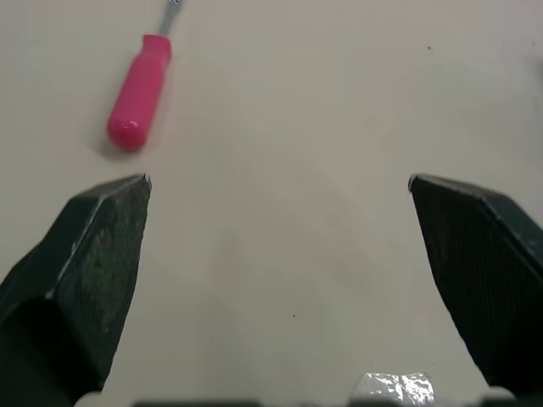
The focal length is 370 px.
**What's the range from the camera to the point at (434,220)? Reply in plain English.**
The camera is separated from the point at (434,220) by 8.6 centimeters.

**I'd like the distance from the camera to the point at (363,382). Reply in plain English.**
Relative to the camera, the point at (363,382) sits at a depth of 13.6 centimeters.

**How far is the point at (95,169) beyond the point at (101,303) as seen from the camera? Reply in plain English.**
The depth of the point at (95,169) minus the depth of the point at (101,303) comes out to 12.4 centimeters.

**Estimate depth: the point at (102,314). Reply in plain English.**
From where the picture was taken, the point at (102,314) is about 6.6 centimeters away.

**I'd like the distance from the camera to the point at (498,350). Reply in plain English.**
The camera sees the point at (498,350) at a depth of 6.4 centimeters.

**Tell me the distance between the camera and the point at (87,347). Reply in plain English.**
The camera sees the point at (87,347) at a depth of 6.0 centimeters.

